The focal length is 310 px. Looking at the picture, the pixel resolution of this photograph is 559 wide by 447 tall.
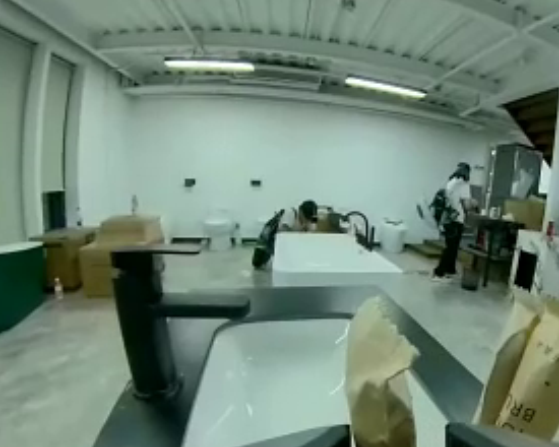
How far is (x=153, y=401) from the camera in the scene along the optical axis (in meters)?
0.368

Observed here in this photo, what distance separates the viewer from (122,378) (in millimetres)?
1808

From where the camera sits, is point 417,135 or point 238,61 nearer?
point 238,61

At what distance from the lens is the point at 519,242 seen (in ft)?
9.308

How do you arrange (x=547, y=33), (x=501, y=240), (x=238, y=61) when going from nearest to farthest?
(x=547, y=33) → (x=501, y=240) → (x=238, y=61)

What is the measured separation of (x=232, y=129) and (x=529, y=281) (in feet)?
17.198

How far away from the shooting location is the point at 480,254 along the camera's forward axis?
369.3cm

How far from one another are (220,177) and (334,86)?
2530mm

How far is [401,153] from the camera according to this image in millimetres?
5375

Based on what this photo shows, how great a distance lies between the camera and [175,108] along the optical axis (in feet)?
18.907

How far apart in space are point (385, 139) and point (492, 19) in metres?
3.195

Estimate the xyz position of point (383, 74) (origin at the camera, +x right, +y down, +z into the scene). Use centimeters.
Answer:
(149.4, -246.0, 465.6)

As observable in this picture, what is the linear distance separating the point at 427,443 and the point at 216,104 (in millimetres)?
6061

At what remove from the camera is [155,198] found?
591.7 cm

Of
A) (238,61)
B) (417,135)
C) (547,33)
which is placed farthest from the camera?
(417,135)

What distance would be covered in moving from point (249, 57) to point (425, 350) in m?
5.429

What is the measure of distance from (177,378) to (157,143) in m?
6.031

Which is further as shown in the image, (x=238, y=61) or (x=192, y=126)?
(x=192, y=126)

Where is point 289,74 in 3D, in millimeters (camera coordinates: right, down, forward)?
(58, -2489, 5186)

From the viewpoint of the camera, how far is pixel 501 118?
4.709 m

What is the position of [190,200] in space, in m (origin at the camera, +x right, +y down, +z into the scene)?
(-1.599, -0.427, 5.871)

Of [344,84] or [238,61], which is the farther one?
[344,84]

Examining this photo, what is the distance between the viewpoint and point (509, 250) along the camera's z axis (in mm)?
3476
